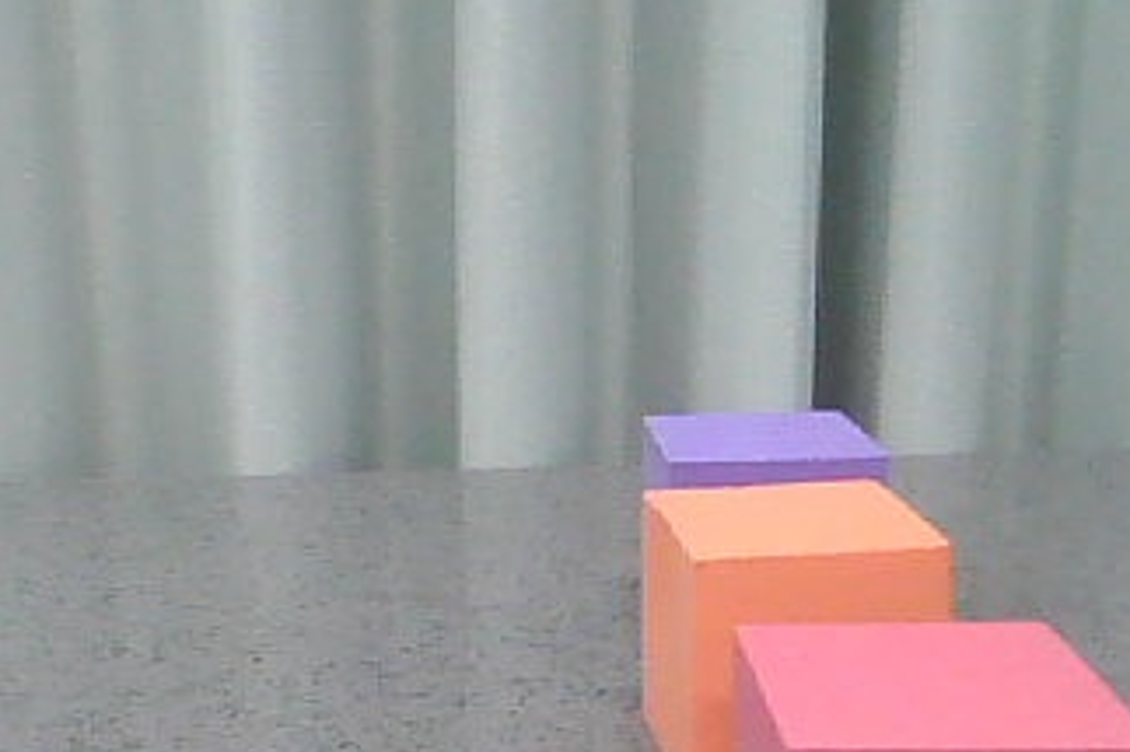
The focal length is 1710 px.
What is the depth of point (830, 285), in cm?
72.7
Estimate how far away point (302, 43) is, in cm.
68.0
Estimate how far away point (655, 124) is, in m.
0.697
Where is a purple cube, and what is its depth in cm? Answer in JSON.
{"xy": [781, 445], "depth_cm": 48.7}
